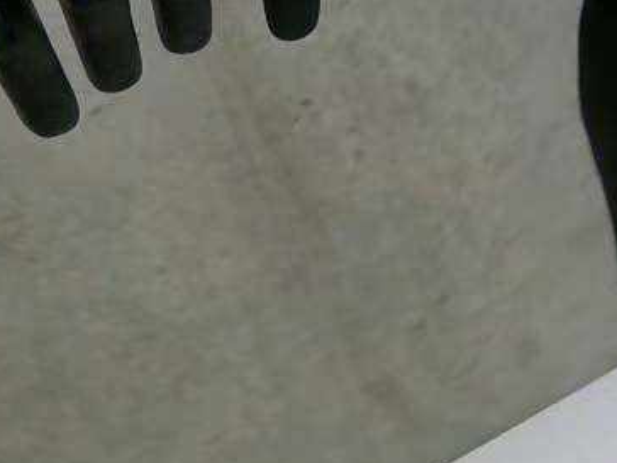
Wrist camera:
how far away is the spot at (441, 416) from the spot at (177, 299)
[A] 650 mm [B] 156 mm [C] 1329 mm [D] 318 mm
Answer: D
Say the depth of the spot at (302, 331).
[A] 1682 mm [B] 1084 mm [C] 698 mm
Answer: C
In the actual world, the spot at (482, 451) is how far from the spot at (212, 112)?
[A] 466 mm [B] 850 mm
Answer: A
